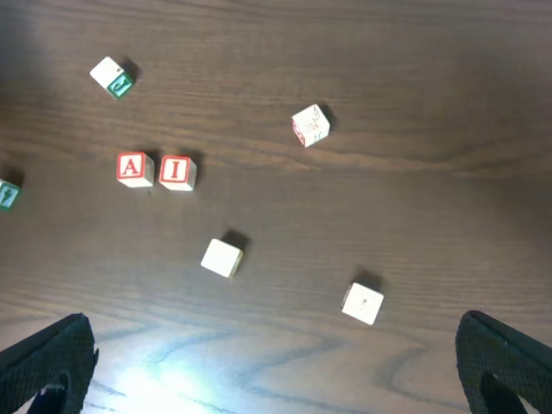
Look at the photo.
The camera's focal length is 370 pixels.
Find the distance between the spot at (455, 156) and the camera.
Around 41.4 cm.

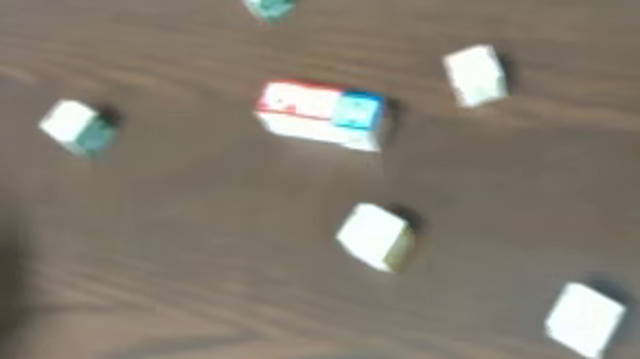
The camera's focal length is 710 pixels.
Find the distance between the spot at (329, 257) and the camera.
Around 50.0 cm.

